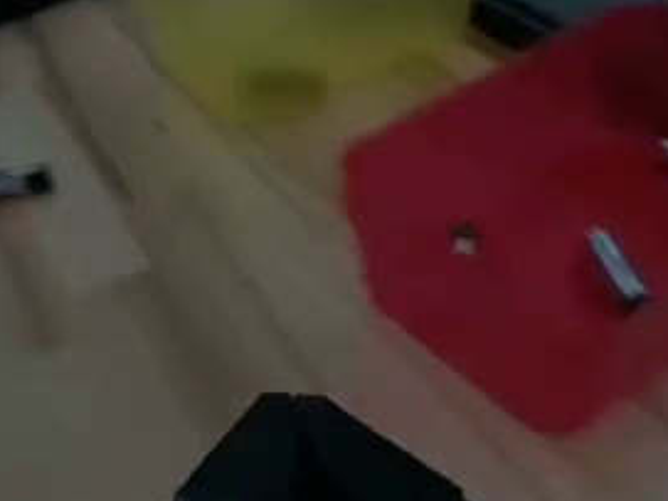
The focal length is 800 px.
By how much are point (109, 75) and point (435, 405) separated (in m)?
0.310

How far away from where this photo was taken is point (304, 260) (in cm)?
36.3

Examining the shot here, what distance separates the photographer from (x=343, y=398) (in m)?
0.307

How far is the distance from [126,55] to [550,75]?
26.7 centimetres

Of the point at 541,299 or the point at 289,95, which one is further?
the point at 289,95

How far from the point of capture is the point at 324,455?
0.277 feet

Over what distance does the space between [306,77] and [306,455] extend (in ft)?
1.248

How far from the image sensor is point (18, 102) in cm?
47.6

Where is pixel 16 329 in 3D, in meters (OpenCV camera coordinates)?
(-0.141, 0.035, 0.338)

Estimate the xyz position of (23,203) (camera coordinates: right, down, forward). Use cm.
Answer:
(-16.3, -2.5, 40.3)

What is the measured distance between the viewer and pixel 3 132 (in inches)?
17.87

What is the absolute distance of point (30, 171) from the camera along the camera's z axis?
40.5cm

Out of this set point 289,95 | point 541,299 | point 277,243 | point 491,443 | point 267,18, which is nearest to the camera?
point 491,443

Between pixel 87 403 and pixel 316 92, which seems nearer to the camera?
pixel 87 403

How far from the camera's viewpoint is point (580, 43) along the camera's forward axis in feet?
1.284

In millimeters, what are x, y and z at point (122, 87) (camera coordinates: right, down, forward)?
(-131, -100, 483)

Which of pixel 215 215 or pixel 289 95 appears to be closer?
pixel 215 215

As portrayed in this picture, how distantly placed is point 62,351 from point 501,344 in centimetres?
17.7

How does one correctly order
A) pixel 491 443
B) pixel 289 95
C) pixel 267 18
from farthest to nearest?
pixel 289 95 > pixel 267 18 > pixel 491 443

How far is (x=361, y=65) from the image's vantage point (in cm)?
46.4

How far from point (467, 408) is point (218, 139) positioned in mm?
211

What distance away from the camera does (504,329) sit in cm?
27.3

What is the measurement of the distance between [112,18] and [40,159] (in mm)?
162
